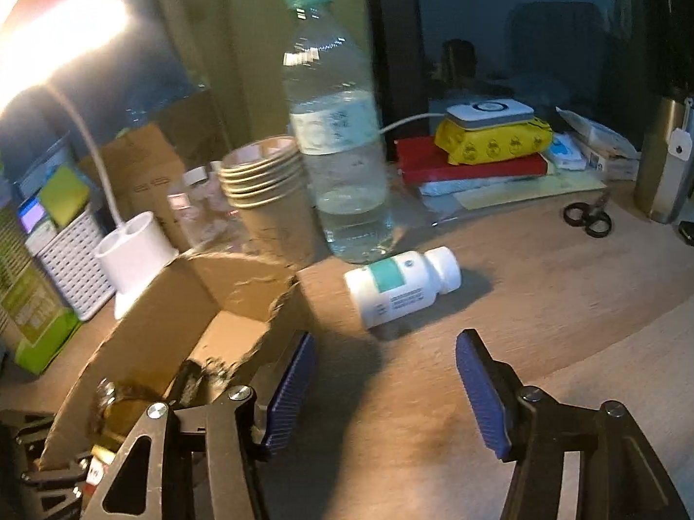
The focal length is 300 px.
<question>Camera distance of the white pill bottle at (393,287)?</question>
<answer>about 19.2 centimeters</answer>
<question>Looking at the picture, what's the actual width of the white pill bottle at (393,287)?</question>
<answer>about 4.0 centimeters</answer>
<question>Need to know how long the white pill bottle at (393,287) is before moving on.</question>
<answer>about 7.7 centimeters</answer>
